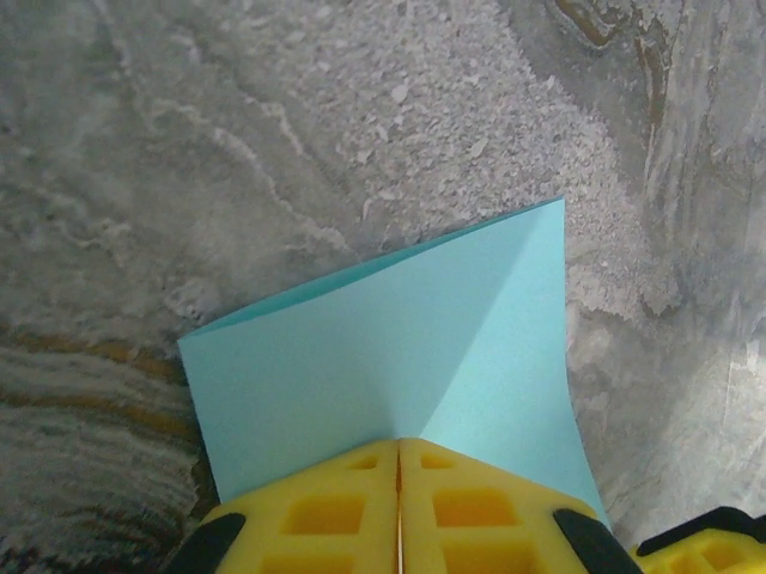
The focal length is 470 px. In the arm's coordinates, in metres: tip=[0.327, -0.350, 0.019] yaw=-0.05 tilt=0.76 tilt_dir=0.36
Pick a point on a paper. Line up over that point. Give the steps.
Paper: pixel (435, 341)
Spot straight below the gripper: (389, 460)
Error right in the image ≈ 0.011 m
Error up in the image ≈ 0.024 m
Image right, in the arm's axes = (cos(yaw), sin(yaw)) = (cos(-0.05), sin(-0.05)) = (0.999, -0.050)
Image up, in the arm's axes = (-sin(yaw), cos(yaw)) = (0.050, 0.999)
Move = error right · image right + error up · image up = 0.011 · (0.999, -0.050) + 0.024 · (0.050, 0.999) = (0.012, 0.023) m
Goal = tip + move = (0.327, -0.350) + (0.012, 0.023) = (0.339, -0.327) m
Distance to move = √(0.012² + 0.023²) = 0.026 m
Lined up before moving (within 0.02 m)? 0.026 ≥ 0.02, so no
